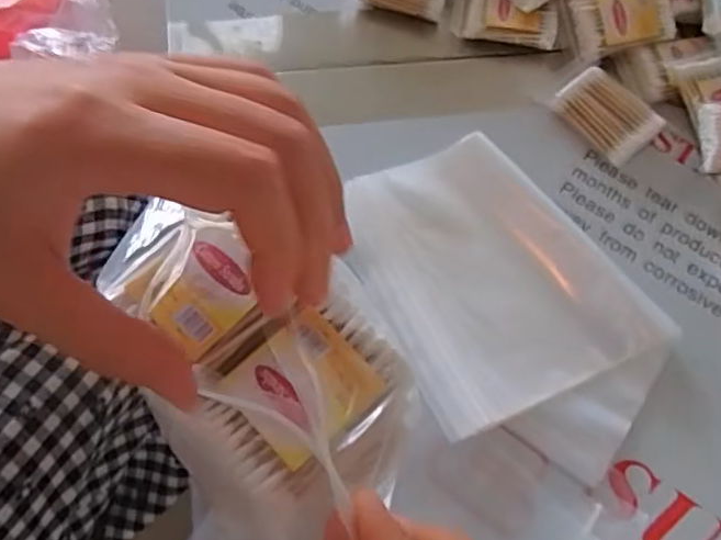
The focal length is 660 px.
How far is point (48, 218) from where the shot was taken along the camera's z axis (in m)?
0.16

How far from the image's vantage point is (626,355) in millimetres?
458

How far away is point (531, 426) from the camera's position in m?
0.44

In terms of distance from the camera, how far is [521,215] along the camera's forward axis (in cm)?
49.2

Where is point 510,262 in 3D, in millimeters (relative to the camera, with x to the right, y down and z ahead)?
(106, -6, 478)

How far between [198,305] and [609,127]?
1.326ft

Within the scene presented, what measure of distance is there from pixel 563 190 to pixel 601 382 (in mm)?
149

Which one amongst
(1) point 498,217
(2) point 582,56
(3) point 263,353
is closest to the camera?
(3) point 263,353

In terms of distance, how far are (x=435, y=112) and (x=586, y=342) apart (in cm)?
21.4

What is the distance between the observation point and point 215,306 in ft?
0.75

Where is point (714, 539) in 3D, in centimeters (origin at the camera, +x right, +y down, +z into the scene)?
(21.9, 16.6, 42.5)

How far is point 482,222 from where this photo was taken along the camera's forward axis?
1.605 ft

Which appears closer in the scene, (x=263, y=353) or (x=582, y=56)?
(x=263, y=353)

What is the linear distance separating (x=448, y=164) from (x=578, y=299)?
136mm

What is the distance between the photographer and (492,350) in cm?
44.7

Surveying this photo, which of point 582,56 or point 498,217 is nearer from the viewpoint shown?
point 498,217

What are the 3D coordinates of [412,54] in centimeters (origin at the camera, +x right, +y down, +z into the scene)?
(4.2, -18.4, 55.8)

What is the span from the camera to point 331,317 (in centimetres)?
23.9

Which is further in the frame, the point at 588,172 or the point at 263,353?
the point at 588,172

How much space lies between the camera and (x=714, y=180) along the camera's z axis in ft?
1.70

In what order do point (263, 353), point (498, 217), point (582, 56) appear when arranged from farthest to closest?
point (582, 56)
point (498, 217)
point (263, 353)

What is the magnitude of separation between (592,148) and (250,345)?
0.38 m

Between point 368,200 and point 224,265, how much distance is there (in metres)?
0.26
